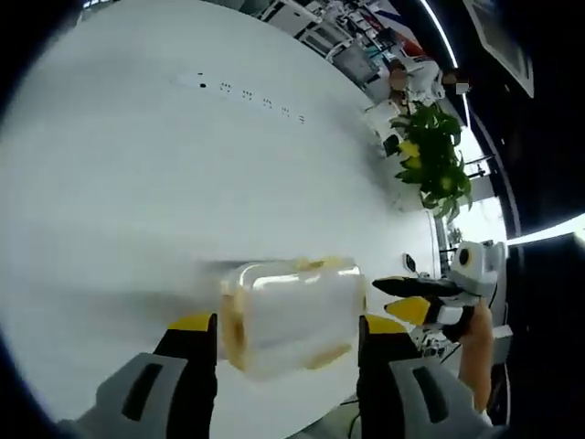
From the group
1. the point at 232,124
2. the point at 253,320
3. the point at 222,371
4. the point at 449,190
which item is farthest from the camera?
the point at 449,190

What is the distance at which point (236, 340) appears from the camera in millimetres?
128

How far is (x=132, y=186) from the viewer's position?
0.150 meters

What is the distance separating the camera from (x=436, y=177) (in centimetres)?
40.3

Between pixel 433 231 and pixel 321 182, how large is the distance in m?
1.350

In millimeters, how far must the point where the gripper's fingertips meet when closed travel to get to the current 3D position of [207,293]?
103

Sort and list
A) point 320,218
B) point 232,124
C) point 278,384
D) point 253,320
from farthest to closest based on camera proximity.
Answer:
point 320,218
point 232,124
point 278,384
point 253,320

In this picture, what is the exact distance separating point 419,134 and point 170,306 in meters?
0.618

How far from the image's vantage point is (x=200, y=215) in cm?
19.7

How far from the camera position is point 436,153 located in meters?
0.375

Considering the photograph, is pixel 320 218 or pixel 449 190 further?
pixel 449 190

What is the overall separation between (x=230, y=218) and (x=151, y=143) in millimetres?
137

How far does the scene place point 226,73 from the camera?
25.6 centimetres

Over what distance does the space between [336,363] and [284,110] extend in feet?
1.592

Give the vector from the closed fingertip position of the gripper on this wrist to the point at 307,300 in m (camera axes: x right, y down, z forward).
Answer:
(0.020, 0.018, 0.046)

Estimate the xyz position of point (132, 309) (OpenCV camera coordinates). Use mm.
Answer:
(-149, 79, 127)

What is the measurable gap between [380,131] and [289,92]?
53.5 cm

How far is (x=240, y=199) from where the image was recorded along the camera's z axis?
0.765 feet

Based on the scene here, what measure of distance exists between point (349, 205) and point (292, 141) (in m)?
0.177

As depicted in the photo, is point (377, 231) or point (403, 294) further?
point (377, 231)

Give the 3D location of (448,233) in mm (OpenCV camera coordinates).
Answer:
(2461, 103, 2225)

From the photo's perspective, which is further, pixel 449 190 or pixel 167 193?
pixel 449 190

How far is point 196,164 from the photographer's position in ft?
0.666

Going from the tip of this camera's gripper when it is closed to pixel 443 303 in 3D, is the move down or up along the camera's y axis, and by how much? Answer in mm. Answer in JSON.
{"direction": "down", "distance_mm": 33}

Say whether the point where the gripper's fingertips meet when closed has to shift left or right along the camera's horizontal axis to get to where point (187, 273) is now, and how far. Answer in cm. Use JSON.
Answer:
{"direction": "left", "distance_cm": 10.1}

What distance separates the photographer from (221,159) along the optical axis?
0.226m

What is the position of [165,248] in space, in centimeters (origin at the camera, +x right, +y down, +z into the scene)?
(-12.3, 2.1, 16.5)
